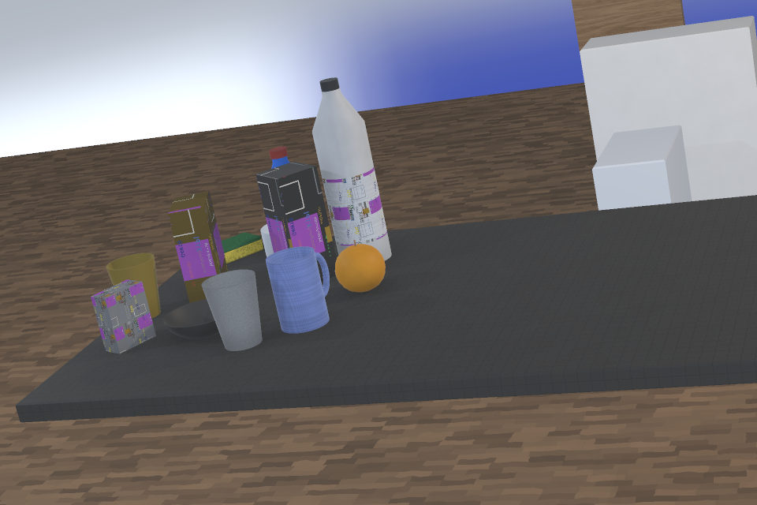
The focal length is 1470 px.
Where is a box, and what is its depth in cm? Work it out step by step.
Pixel: (123, 316)
Endpoints: (115, 285), (132, 347)
Apparent size = sqrt((132 - 115)^2 + (347 - 285)^2) = 64 px
Real size ≈ 10.0 cm
Depth = focal length * real size / apparent size = 1470 * 10.0 / 64 = 229.7 cm
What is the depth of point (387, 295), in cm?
228.4
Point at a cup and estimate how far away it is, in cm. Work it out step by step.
Pixel: (235, 308)
Endpoints: (227, 271), (236, 351)
Apparent size = sqrt((236 - 227)^2 + (351 - 271)^2) = 81 px
Real size ≈ 12.3 cm
Depth = focal length * real size / apparent size = 1470 * 12.3 / 81 = 223.2 cm
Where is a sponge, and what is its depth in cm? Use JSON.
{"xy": [241, 246], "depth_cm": 263.8}
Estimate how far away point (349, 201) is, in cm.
241.3
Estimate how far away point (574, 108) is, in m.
6.342
